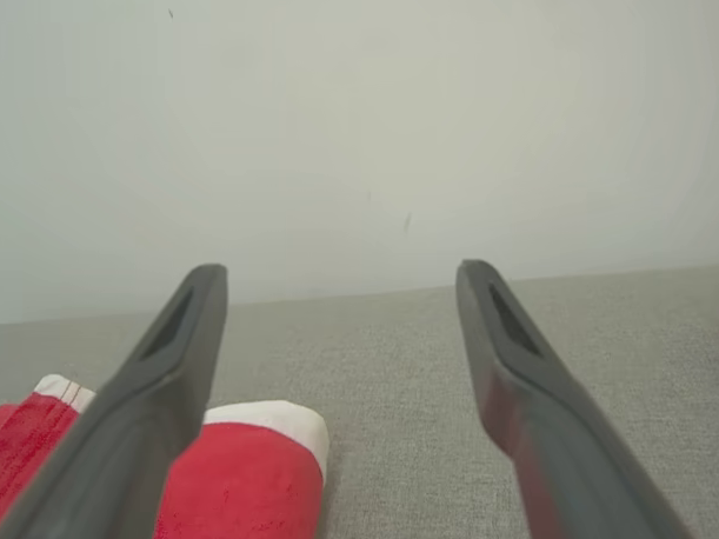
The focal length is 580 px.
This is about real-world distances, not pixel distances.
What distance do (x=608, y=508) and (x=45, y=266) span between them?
0.778 meters

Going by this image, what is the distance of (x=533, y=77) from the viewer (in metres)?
0.506

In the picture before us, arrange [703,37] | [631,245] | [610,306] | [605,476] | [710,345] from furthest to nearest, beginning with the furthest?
1. [631,245]
2. [703,37]
3. [610,306]
4. [710,345]
5. [605,476]

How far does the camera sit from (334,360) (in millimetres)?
379

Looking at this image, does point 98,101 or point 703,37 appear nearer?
point 703,37

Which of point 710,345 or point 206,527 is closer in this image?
point 206,527

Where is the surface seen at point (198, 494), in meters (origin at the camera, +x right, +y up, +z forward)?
(-0.065, -0.091, 0.232)

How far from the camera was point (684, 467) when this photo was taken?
246mm

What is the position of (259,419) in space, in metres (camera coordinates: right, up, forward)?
(-0.045, -0.067, 0.258)

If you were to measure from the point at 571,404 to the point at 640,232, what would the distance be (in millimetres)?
522

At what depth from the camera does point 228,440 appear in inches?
9.79

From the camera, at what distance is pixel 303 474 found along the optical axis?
246mm

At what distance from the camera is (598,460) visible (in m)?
0.072

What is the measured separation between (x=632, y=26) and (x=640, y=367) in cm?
31.2

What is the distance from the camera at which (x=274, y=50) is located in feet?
1.792

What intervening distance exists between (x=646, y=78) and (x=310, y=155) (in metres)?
0.314

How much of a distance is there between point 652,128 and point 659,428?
1.075 ft

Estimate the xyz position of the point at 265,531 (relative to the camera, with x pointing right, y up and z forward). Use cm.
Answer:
(-3.6, -10.0, 21.9)

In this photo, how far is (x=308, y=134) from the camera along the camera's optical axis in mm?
574

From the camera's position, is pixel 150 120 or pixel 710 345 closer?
pixel 710 345

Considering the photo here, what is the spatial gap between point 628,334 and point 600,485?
0.978ft

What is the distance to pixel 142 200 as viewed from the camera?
2.127ft

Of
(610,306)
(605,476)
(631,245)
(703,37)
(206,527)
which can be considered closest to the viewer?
(605,476)
